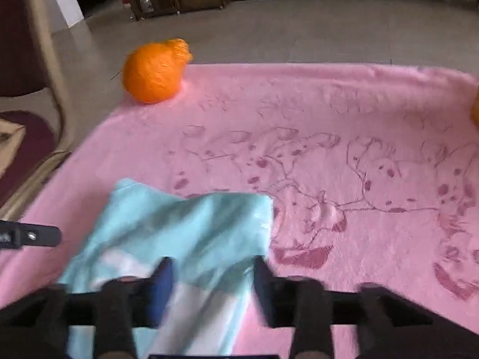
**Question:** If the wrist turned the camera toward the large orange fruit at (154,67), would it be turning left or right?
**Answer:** left

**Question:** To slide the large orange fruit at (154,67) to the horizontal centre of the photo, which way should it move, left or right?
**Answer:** right

